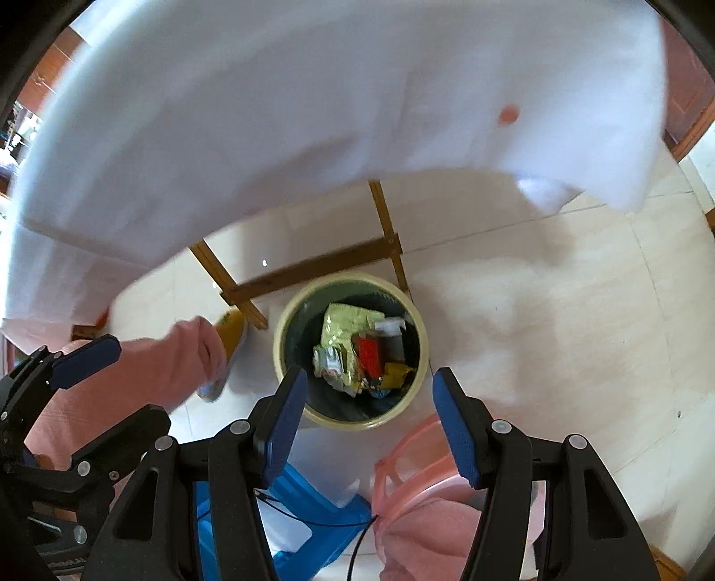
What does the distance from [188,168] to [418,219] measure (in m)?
0.701

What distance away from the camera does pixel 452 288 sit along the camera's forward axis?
0.685m

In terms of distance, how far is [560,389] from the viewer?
594 mm

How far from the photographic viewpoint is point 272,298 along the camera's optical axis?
0.765 m

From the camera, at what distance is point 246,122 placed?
0.091 m

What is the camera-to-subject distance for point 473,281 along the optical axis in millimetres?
680

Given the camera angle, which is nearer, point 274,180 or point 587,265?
point 274,180

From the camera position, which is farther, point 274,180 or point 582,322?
point 582,322

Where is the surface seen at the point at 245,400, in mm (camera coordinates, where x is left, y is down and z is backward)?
(371, 306, -742)

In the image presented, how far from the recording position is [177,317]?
2.725ft

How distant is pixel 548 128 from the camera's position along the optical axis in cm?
11.1

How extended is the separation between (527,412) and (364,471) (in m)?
0.468

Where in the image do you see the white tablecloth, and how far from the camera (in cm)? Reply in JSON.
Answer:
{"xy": [312, 111], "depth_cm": 9.7}

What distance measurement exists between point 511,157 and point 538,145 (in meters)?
0.022

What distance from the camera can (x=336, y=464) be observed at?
652 millimetres

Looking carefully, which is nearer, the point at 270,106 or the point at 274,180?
the point at 270,106

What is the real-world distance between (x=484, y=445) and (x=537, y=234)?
31.41 inches

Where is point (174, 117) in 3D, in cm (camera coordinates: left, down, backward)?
(7.8, -7.4, -7.1)
